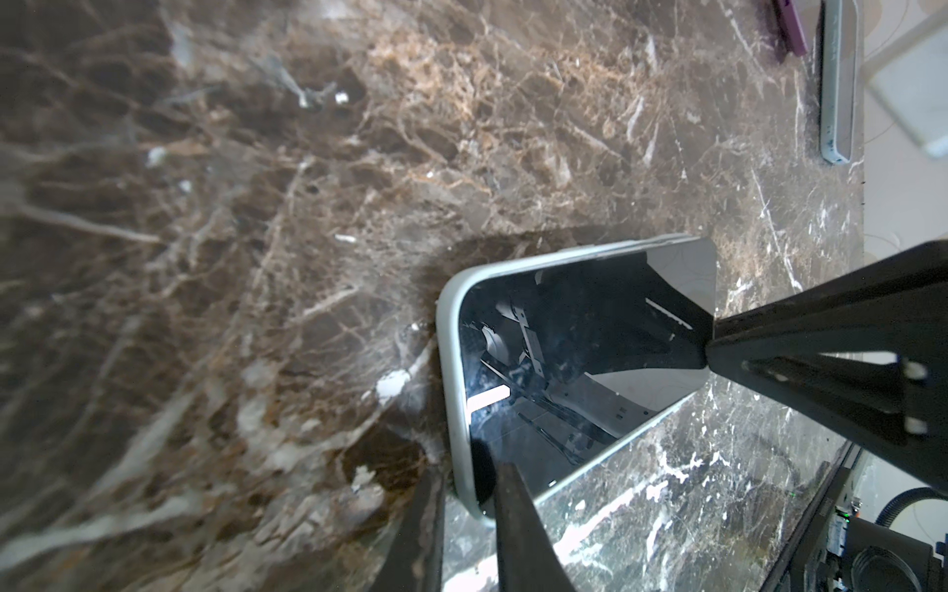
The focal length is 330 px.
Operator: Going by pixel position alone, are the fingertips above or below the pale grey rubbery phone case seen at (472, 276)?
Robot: In the image, the fingertips are below the pale grey rubbery phone case seen at (472, 276).
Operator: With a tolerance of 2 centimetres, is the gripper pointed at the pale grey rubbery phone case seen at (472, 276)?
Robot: no
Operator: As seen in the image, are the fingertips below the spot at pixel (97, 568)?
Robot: No.
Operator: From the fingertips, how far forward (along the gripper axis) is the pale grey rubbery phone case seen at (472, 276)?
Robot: Estimated 2.3 centimetres.
